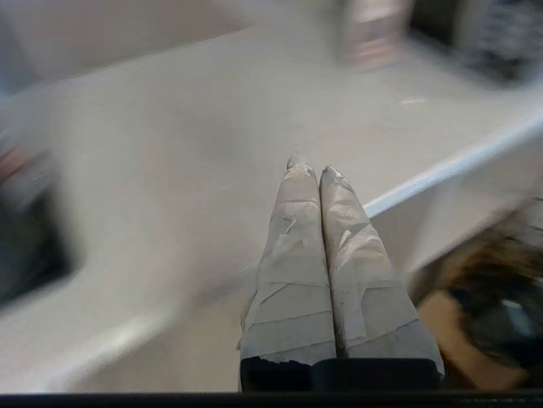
Report the depth difference of the spot at x=74, y=178 with respect to the spot at x=59, y=294.
[A] 54.0 cm
[B] 11.9 cm
[C] 25.3 cm
Answer: B
Depth of the spot at x=208, y=49 from the viewer?
[A] 78.6 cm
[B] 12.7 cm
[C] 42.8 cm
[D] 23.3 cm
Answer: A
What's the z-distance of the spot at x=50, y=239 from the camera?
[A] 23.3 cm
[B] 46.3 cm
Answer: B
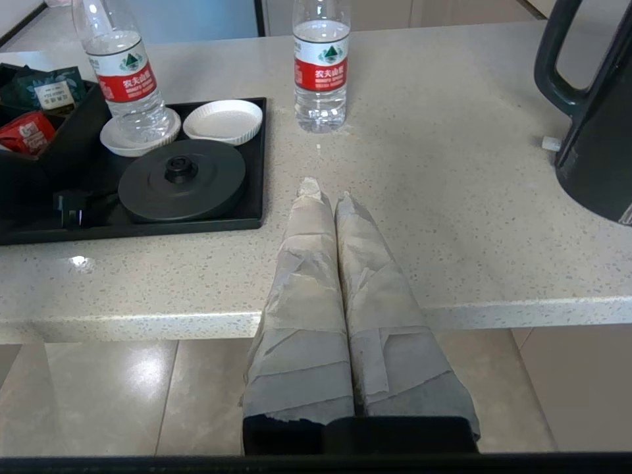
Report the depth difference of the spot at x=448, y=43 with respect to the spot at x=130, y=26.
[A] 55.4 cm
[B] 25.2 cm
Answer: B
Depth of the spot at x=88, y=422 from the viewer?
[A] 53.3 cm
[B] 109.4 cm
[C] 76.4 cm
Answer: B
What's the z-distance of the spot at x=17, y=137 from the camera?
[A] 24.8 cm
[B] 44.5 cm
[C] 79.9 cm
[D] 13.8 cm
Answer: B
